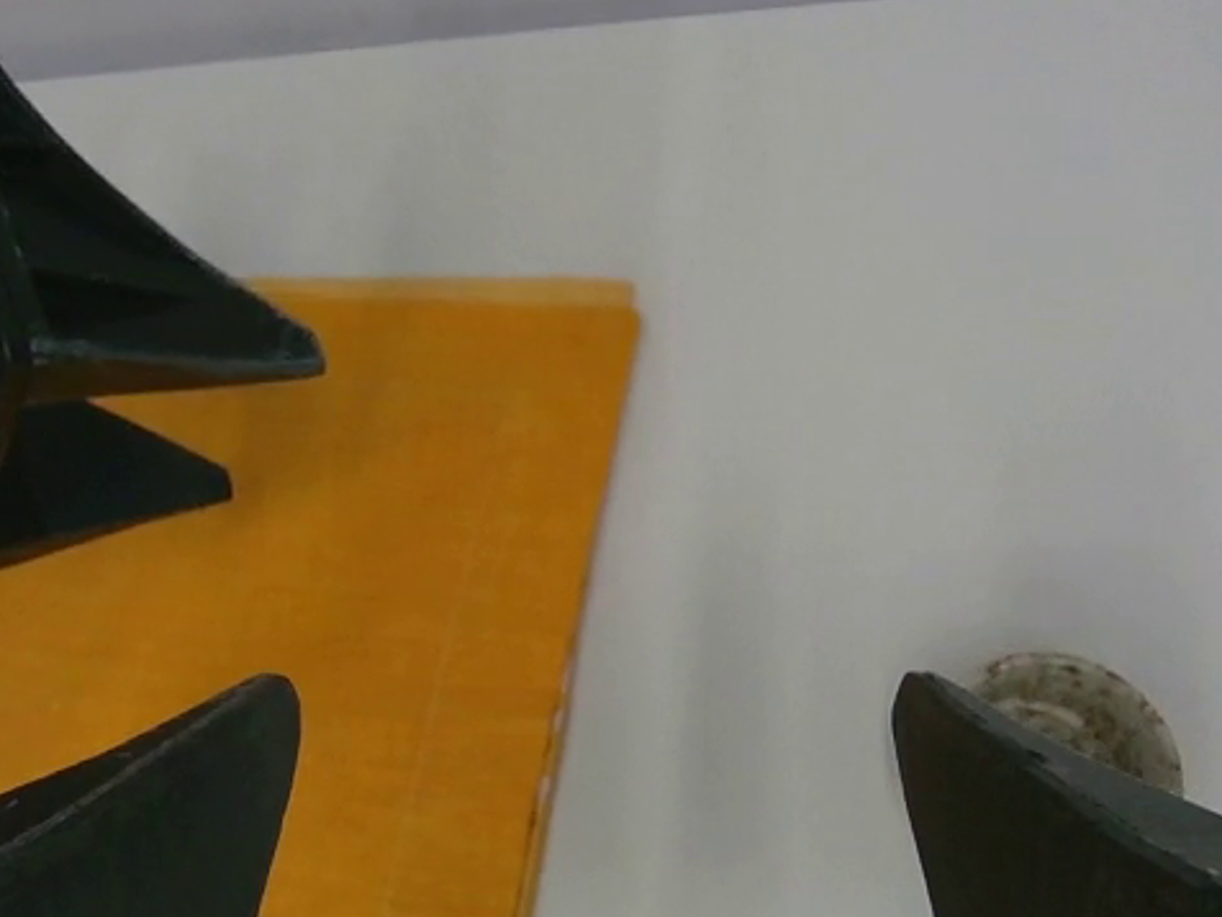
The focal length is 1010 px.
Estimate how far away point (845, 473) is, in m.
0.37
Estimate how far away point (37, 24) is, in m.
0.50
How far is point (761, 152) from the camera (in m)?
0.43
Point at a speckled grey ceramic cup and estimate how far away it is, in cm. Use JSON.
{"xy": [1071, 699], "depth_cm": 31.7}
